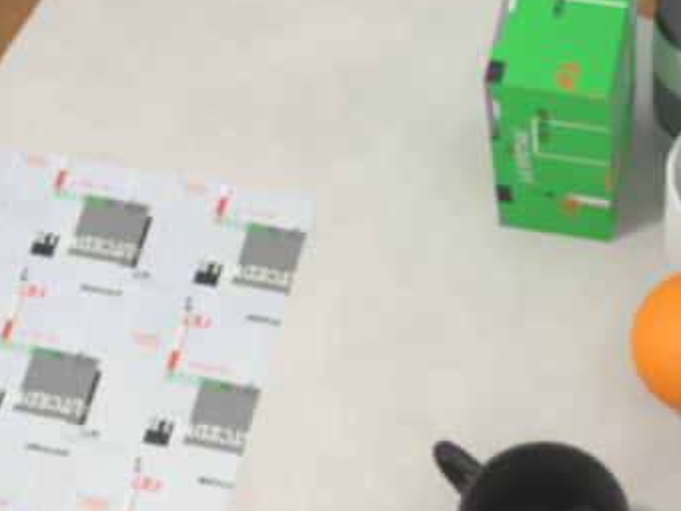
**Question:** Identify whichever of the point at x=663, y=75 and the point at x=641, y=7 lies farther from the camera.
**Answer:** The point at x=641, y=7.

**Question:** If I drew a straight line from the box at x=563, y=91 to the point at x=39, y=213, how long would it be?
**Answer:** 36 cm.

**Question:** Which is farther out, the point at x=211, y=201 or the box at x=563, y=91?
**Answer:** The point at x=211, y=201.

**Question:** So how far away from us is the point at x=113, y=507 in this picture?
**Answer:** 119 cm.

